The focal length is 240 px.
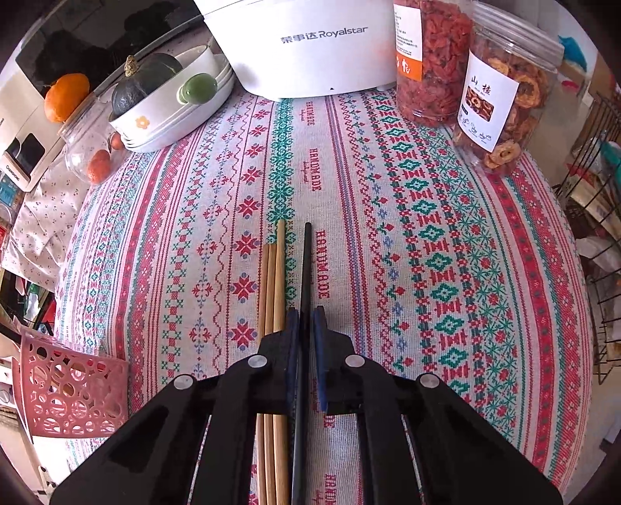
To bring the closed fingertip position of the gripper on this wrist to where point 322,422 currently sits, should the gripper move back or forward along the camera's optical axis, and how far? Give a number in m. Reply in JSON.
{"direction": "back", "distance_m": 0.028}

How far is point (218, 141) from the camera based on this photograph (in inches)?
7.97

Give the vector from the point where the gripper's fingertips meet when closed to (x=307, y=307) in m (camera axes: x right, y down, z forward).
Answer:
(-0.001, -0.010, -0.003)

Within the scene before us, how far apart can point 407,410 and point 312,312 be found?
0.073 metres

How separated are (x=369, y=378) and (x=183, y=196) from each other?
19.6cm

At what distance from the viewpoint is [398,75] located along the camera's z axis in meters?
0.138

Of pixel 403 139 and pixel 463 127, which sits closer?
pixel 463 127

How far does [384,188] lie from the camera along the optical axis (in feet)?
0.471

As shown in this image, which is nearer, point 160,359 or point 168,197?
point 160,359

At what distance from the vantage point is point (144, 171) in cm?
22.3

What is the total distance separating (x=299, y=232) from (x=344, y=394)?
3.91 inches

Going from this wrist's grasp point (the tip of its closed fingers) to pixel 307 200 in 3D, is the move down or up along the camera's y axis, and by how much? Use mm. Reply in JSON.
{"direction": "up", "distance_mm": 73}

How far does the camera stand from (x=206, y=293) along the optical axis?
14.5 centimetres

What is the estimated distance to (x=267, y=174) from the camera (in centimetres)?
16.9

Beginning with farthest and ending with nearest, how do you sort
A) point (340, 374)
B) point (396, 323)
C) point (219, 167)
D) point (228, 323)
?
point (219, 167) > point (228, 323) > point (396, 323) > point (340, 374)

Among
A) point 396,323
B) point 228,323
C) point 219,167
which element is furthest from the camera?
point 219,167

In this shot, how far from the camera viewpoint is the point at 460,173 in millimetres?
135

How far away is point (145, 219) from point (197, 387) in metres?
0.188

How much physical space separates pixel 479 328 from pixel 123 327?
0.824ft

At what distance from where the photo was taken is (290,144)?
0.177 meters

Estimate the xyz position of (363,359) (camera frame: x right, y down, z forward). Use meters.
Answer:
(0.021, 0.037, 0.079)

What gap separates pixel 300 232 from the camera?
14.6cm

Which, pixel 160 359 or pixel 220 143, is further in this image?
pixel 220 143

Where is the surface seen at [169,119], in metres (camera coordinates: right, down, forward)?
(-0.139, -0.139, 0.185)

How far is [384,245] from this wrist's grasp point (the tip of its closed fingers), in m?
0.061

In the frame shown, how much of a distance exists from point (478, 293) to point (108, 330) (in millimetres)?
284

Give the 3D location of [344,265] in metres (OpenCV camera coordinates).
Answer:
(0.021, 0.005, 0.132)
